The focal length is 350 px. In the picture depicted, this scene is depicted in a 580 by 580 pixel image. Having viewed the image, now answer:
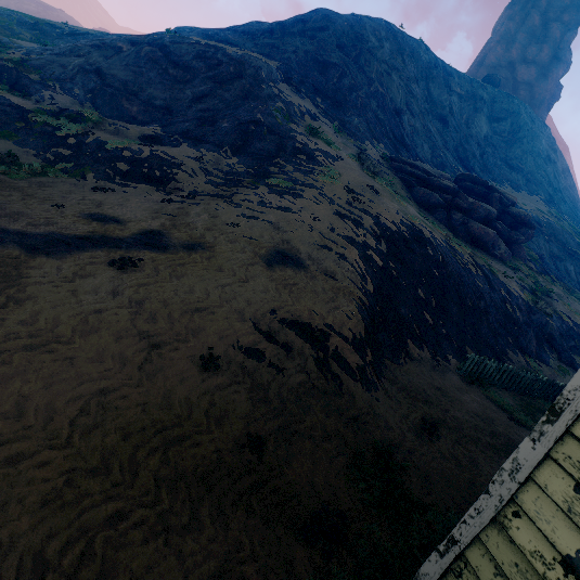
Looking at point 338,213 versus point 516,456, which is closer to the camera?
point 516,456

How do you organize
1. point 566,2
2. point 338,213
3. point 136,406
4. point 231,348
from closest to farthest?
point 136,406 → point 231,348 → point 338,213 → point 566,2

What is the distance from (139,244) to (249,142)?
12915 millimetres

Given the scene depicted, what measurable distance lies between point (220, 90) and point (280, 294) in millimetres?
20548

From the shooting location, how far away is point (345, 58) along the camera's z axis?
34.5 metres

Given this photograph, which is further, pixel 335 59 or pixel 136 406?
pixel 335 59

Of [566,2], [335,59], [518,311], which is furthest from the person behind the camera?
[566,2]

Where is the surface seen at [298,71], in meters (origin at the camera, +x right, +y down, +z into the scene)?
(0.84, -20.21, 32.42)

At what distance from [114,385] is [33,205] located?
26.5 feet

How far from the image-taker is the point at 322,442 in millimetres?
6627

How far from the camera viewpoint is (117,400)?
214 inches

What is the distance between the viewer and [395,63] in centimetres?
3844

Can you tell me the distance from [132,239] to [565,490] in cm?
1037

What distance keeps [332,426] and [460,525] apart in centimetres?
457

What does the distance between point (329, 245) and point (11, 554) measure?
36.9 feet

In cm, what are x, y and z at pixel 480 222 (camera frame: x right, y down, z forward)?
(1432, -501, 2580)

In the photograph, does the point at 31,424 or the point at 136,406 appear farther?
the point at 136,406

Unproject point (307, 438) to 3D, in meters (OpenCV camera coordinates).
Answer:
(0.34, 2.83, 6.55)

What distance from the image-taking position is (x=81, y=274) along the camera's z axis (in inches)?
306

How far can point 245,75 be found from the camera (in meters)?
24.6

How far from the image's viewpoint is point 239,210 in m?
13.5

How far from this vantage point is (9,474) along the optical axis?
4.05m

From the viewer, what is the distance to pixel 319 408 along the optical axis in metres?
7.43
